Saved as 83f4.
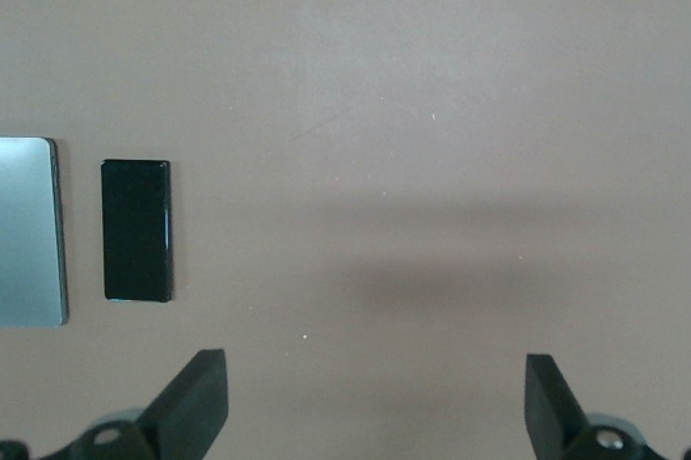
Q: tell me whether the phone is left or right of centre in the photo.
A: Left
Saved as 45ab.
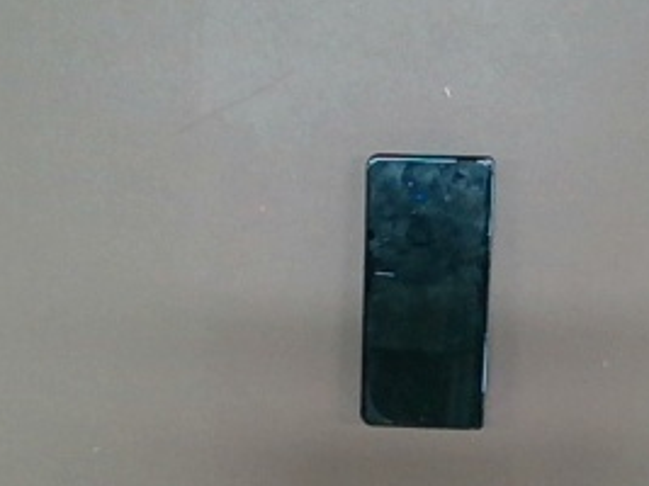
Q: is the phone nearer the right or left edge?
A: Right
